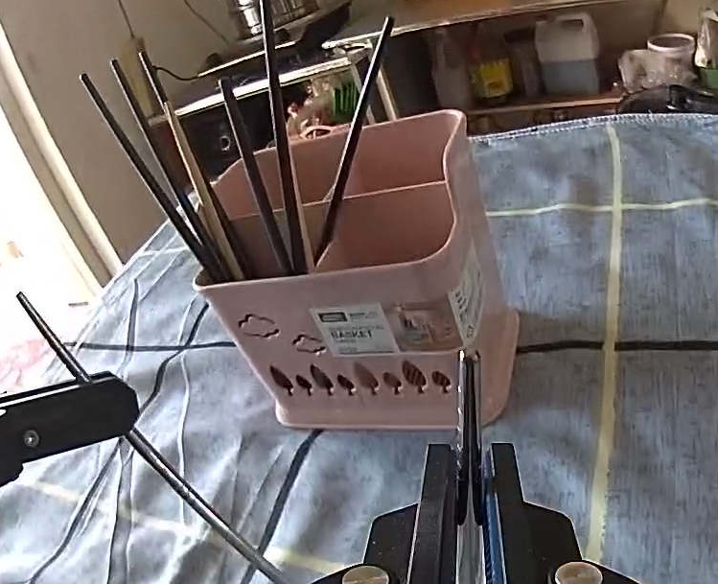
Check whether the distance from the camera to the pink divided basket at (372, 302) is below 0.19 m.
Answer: no
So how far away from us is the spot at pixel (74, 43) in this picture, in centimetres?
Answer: 137
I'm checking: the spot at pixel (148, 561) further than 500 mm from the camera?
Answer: no
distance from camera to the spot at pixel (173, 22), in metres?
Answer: 1.65
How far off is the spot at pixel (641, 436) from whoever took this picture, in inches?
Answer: 10
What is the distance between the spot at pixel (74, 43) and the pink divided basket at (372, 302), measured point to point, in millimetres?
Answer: 1510
